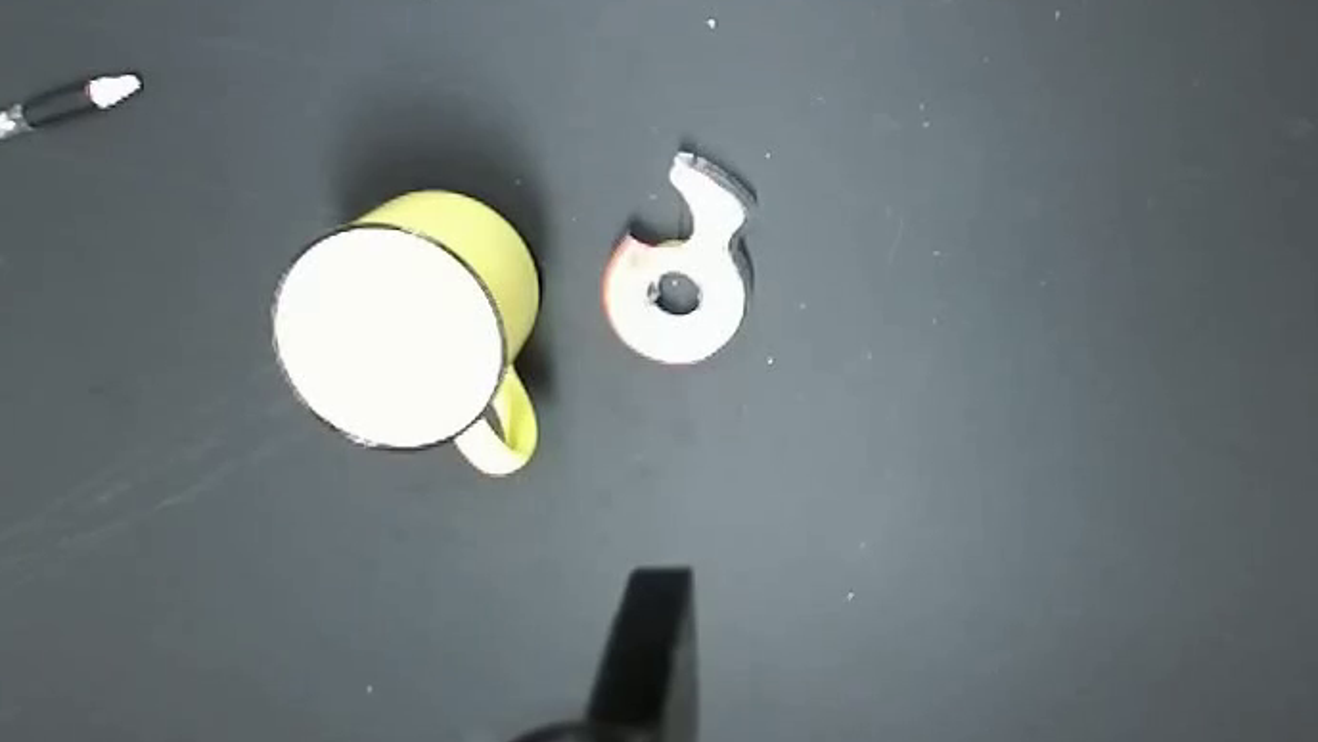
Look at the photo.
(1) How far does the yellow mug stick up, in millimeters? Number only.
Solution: 92
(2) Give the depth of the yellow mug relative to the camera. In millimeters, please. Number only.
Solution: 554
